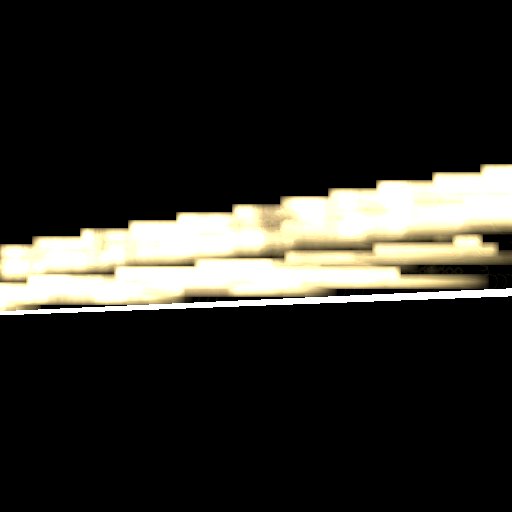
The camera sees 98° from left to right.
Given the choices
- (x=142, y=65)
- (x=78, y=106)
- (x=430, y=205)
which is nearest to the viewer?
(x=430, y=205)

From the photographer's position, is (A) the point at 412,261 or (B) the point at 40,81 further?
(B) the point at 40,81

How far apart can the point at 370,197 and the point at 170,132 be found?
117.4 centimetres

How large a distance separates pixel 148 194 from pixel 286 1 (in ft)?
3.995

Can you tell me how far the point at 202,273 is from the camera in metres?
1.409

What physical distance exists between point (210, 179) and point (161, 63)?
2.286 feet

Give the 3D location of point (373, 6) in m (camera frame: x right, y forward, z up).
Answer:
(0.518, 0.983, 1.100)

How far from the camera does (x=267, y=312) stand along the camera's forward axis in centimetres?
123.4

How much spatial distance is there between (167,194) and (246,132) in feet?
1.969

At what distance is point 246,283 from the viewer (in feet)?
4.415

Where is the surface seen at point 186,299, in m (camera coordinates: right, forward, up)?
(-0.458, 1.470, -0.287)

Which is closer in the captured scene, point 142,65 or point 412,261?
point 412,261

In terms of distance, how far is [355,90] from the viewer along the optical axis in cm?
105.0

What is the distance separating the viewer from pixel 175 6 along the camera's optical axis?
1.190 m

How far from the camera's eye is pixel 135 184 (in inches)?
56.15

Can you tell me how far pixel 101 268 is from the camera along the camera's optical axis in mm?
1608

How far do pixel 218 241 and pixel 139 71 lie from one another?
3.564 ft

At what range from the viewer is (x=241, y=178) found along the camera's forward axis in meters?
1.251

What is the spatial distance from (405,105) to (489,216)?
2.054 ft

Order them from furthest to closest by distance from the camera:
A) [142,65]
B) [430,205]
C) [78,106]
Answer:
1. [78,106]
2. [142,65]
3. [430,205]

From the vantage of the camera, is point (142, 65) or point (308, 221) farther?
point (142, 65)

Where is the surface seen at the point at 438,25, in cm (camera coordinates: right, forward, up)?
(76.9, 93.9, 97.1)

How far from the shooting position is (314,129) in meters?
1.119
